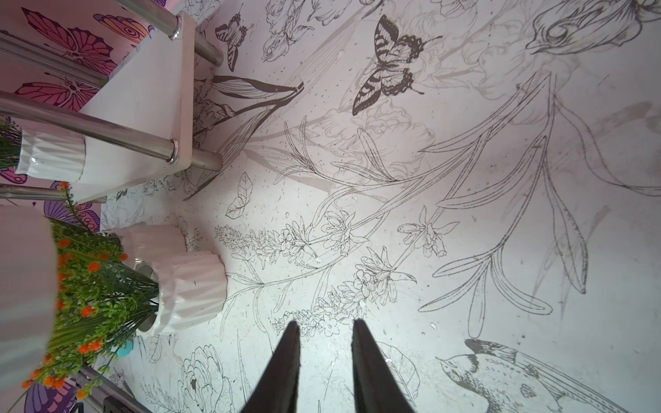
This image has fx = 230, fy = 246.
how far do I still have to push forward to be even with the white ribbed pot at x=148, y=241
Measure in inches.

8.4

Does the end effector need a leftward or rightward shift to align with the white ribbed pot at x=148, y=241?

left

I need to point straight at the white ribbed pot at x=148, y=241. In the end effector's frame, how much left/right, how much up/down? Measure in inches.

left by 10.2 / down by 4.4

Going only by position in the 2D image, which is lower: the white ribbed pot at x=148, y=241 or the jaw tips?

the jaw tips

